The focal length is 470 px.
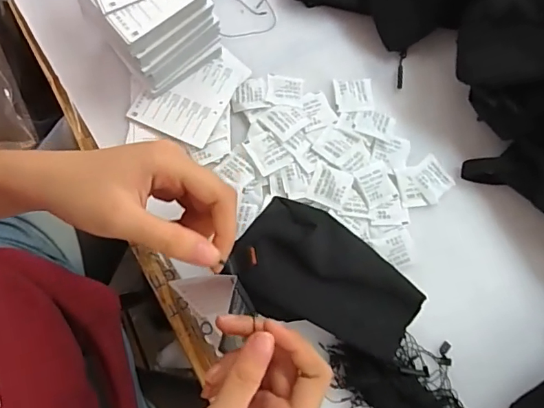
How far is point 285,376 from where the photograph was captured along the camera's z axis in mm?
283

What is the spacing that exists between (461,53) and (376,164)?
127 mm

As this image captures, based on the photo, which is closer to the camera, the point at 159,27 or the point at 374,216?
the point at 159,27

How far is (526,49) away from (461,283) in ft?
0.74

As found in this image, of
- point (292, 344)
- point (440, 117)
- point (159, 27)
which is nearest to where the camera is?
point (292, 344)

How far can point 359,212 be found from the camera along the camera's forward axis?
1.568ft

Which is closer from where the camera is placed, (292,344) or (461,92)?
(292,344)

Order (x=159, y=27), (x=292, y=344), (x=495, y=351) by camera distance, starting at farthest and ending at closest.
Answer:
1. (x=495, y=351)
2. (x=159, y=27)
3. (x=292, y=344)

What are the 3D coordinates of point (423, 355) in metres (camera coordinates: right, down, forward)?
(0.143, 0.143, 0.460)

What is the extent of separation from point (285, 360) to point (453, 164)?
31.7cm

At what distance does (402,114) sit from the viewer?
1.707ft

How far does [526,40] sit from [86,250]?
1.624 feet

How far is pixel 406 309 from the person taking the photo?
16.90 inches

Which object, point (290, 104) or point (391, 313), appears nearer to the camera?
point (391, 313)

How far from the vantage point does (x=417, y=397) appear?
17.32 inches

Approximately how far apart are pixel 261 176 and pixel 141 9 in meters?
0.19

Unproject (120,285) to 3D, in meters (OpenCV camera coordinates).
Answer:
(-0.380, 0.204, 1.148)

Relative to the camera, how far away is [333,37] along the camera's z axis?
1.747ft

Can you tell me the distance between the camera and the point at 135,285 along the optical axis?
1165 mm

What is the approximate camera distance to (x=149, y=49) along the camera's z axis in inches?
16.84

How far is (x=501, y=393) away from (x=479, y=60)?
0.31 m

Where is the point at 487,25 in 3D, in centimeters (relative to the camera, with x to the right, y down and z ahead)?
(19.1, -16.0, 44.0)

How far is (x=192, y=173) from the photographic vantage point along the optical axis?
260 mm
